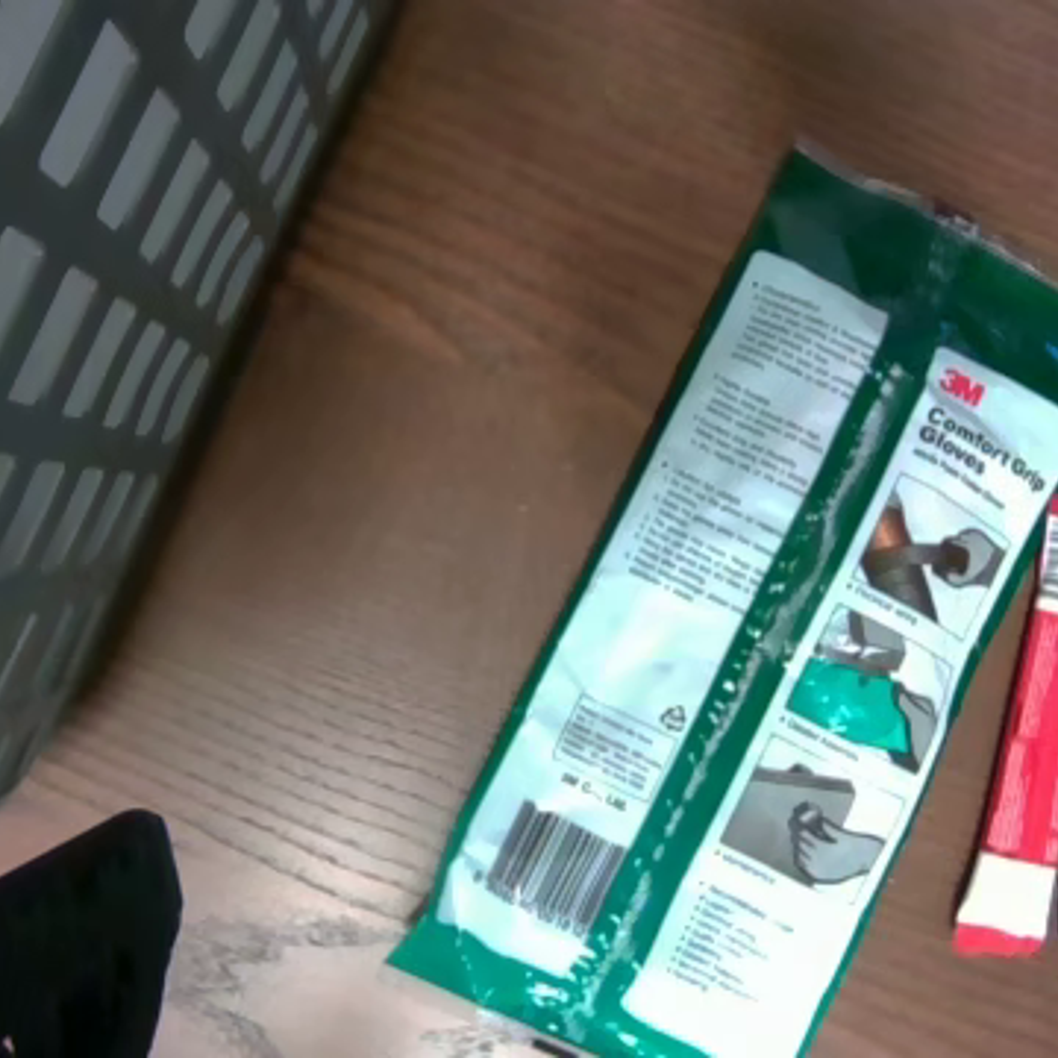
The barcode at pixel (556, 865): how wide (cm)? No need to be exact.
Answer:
about 4 cm
